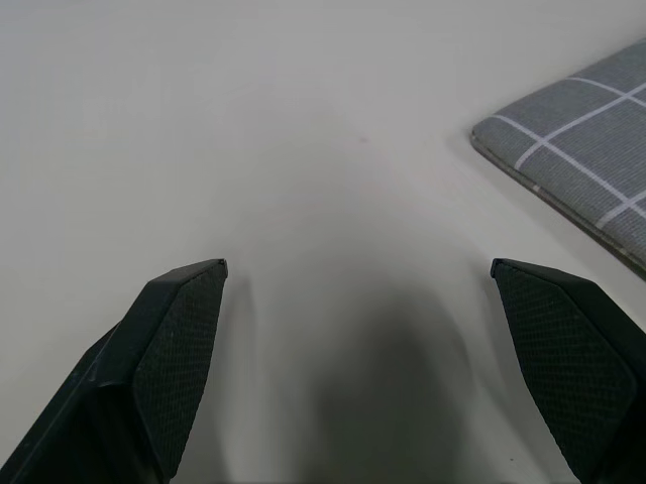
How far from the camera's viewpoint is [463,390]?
97 mm

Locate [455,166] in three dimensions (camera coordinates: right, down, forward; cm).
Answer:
(4.8, -2.8, 14.4)

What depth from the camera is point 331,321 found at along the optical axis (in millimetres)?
109

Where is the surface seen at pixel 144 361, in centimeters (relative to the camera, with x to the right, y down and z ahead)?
(-2.7, 1.8, 6.0)

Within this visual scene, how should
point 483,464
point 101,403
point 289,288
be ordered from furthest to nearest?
point 289,288 > point 483,464 > point 101,403

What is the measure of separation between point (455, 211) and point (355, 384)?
66 mm

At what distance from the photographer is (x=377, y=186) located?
5.47 inches

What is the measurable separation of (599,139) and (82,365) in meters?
0.15

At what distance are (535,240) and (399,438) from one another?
0.07 metres

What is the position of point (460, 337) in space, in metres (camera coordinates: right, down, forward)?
(0.036, 0.025, 0.105)

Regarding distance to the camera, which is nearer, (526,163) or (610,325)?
(610,325)

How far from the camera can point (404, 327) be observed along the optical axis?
108mm

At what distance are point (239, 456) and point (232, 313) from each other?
0.04m

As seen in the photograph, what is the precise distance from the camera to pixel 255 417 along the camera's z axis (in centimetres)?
9.5

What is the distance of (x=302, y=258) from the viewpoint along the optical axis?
0.12 meters

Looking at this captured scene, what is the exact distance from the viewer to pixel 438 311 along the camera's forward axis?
0.11 m

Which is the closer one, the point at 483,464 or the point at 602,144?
the point at 483,464

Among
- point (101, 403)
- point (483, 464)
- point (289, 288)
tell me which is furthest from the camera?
point (289, 288)

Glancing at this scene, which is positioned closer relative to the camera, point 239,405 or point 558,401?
point 558,401

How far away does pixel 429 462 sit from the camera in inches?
3.43

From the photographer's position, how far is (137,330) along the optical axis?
63 millimetres

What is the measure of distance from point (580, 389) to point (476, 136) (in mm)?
106
